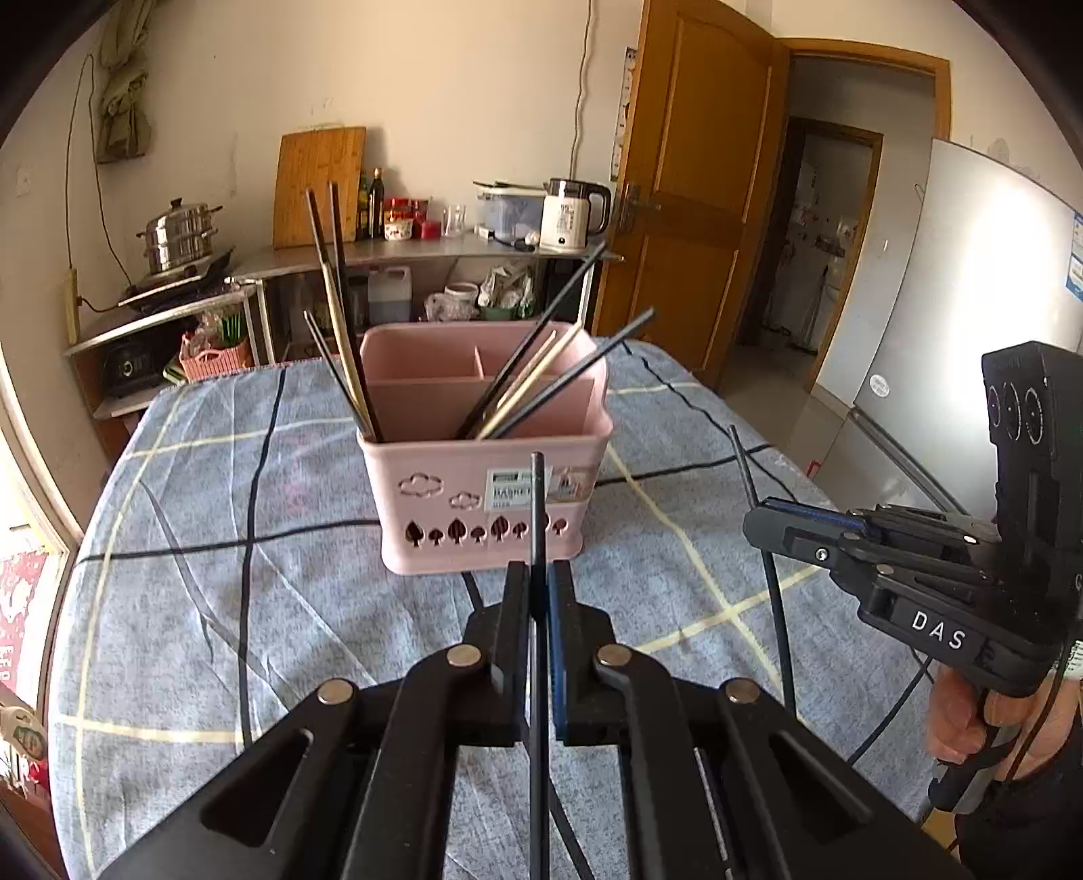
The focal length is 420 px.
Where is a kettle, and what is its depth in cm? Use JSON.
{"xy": [566, 215], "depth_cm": 106.4}
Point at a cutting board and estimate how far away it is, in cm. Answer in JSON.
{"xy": [317, 157], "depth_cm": 95.6}
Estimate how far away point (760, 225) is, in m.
1.402
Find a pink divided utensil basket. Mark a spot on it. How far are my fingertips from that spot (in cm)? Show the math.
Where the fingertips would meet: at (534, 574), depth ≈ 13.1 cm
Pink divided utensil basket: at (453, 502), depth ≈ 24.2 cm
Forward = object depth - fingertip depth = 24.2 - 13.1 = 11.1 cm
Right of the fingertips ≈ -4.8 cm
Down from the fingertips ≈ -1.3 cm
Distance = √(forward² + right² + down²) = √(11.1² + (-4.8)² + (-1.3)²) = 12.2 cm
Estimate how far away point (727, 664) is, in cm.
23.2
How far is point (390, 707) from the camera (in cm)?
6.8
